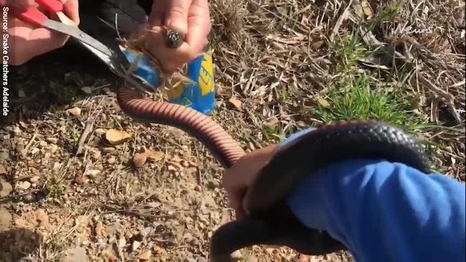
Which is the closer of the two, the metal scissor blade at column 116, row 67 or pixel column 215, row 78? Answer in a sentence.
The metal scissor blade at column 116, row 67 sits closer.

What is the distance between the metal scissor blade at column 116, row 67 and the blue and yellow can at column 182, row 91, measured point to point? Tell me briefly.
Somewhere around 159 millimetres.

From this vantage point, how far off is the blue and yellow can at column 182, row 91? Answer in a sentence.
It's 1196 millimetres away.

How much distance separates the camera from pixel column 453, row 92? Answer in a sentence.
Its depth is about 1311 millimetres.

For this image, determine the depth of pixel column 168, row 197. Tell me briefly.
1181 millimetres or so.

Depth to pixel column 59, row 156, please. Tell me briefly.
About 1178 millimetres.

